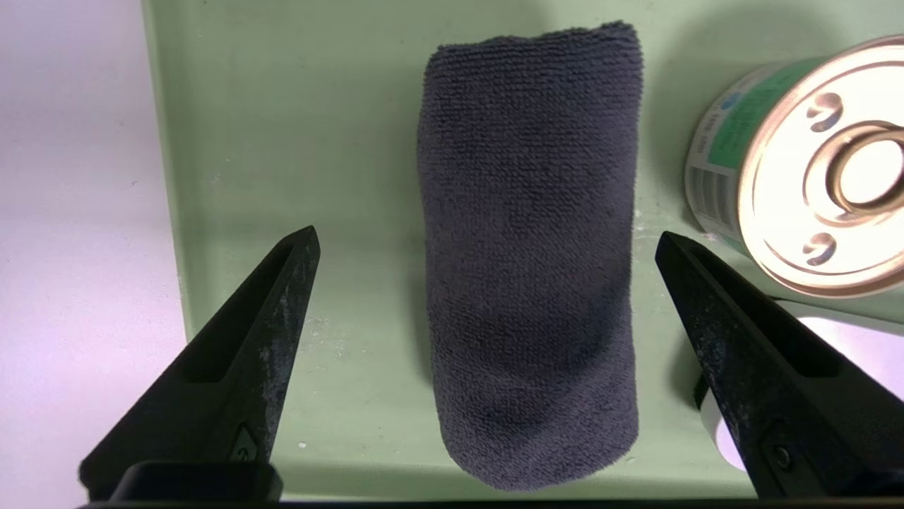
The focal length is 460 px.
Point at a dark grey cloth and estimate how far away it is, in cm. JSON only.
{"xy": [528, 129], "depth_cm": 10.1}
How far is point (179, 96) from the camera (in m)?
0.146
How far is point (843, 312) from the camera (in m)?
0.166
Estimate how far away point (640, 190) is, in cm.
15.4
